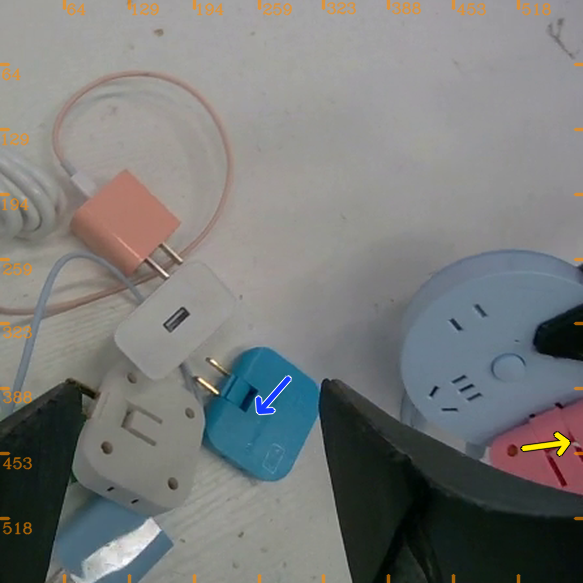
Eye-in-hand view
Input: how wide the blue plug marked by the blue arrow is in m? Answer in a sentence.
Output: I'd put it at 0.057 m.
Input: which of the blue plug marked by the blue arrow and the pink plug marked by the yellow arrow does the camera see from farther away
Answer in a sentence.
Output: I think the blue plug.
